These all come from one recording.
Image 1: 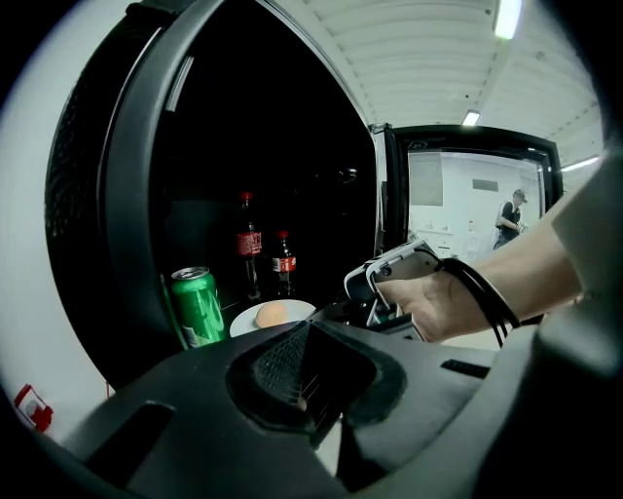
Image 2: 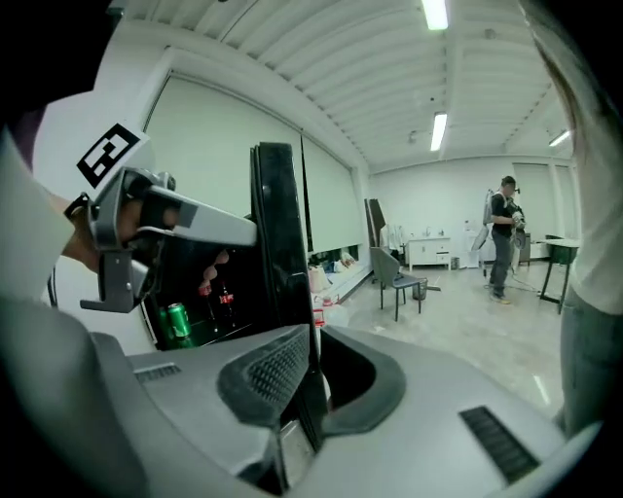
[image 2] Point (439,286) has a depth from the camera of seven feet.
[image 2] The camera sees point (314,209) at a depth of six feet.
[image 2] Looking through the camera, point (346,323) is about three feet away.
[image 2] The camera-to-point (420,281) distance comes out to five feet.
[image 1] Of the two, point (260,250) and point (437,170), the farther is point (437,170).
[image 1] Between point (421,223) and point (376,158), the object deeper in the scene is point (421,223).
